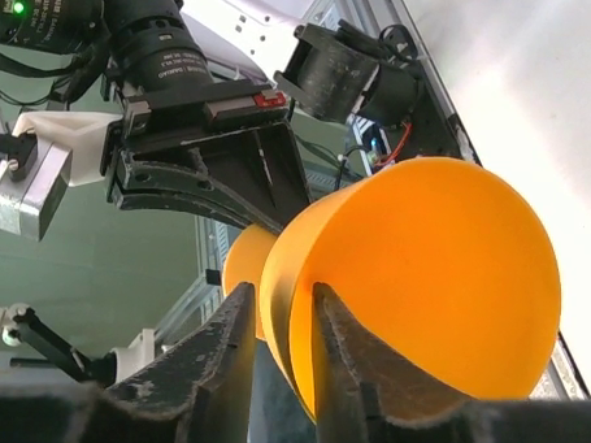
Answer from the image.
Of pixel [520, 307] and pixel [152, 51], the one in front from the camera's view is pixel [520, 307].
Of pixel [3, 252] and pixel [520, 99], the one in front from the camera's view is pixel [520, 99].
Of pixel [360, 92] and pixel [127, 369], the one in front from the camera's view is pixel [360, 92].
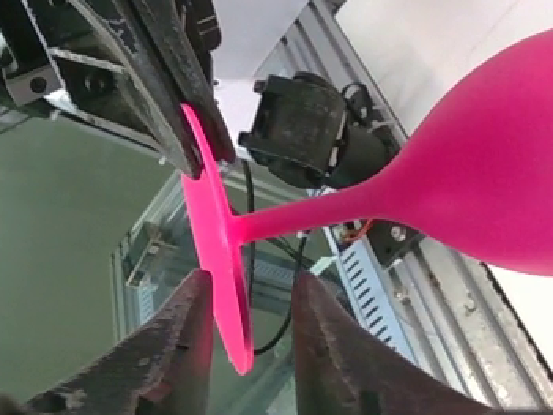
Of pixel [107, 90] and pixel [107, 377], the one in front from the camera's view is pixel [107, 377].
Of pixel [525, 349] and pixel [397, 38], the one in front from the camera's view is pixel [525, 349].
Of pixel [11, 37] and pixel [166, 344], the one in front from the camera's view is pixel [166, 344].
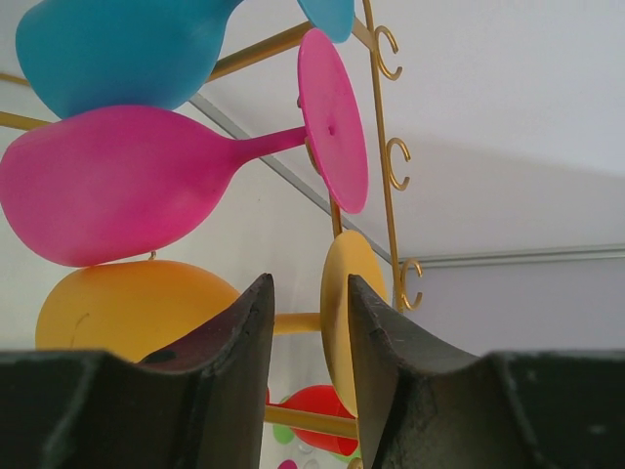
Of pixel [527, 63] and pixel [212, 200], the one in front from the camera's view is pixel [212, 200].
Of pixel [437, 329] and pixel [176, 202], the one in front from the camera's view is pixel [176, 202].
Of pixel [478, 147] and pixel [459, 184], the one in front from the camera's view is pixel [478, 147].
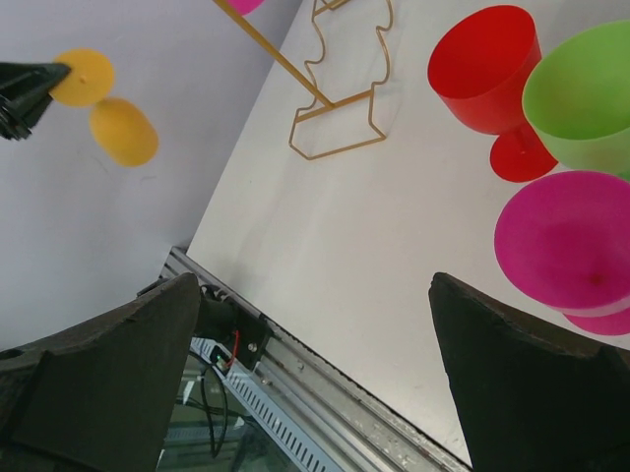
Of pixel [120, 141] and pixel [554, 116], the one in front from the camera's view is pixel [554, 116].
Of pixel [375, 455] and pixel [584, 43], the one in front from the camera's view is pixel [584, 43].
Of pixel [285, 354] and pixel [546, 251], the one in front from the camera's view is pixel [546, 251].
